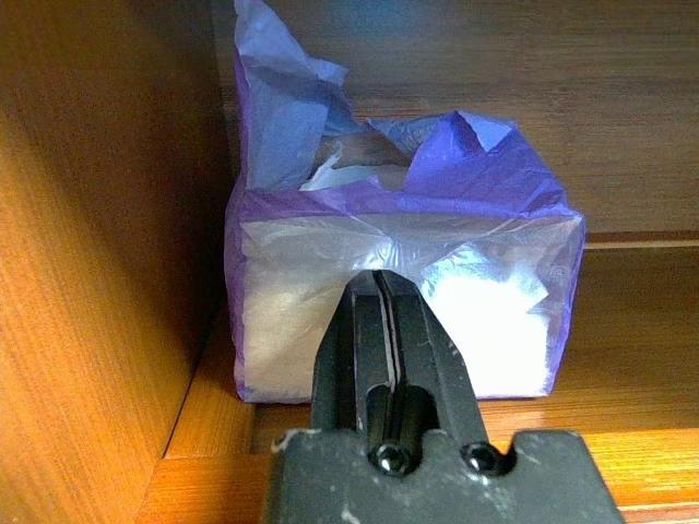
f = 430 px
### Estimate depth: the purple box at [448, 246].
116mm.

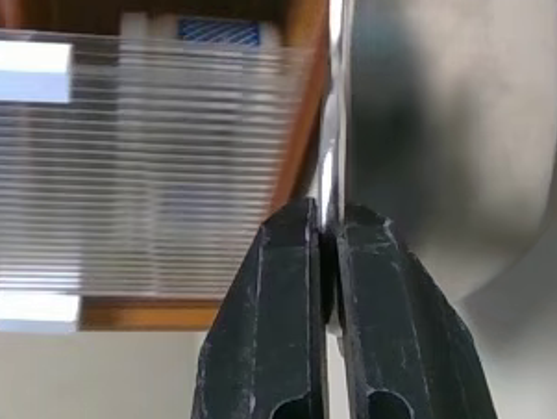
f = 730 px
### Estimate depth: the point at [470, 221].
143mm.

